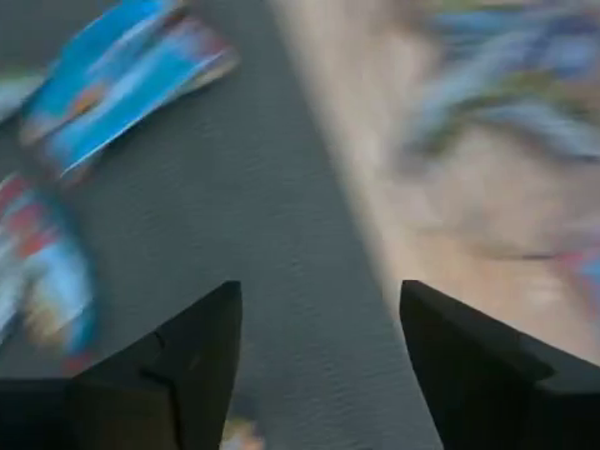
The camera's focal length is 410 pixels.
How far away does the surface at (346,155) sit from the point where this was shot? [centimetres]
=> Approximately 28.1 centimetres
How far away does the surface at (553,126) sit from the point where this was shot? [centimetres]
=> Approximately 25.7 centimetres
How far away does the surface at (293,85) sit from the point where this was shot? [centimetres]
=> Approximately 28.2 centimetres
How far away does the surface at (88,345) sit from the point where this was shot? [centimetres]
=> Approximately 27.3 centimetres
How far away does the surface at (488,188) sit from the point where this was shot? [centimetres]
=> Approximately 28.1 centimetres
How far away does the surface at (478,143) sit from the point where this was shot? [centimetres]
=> Approximately 28.2 centimetres
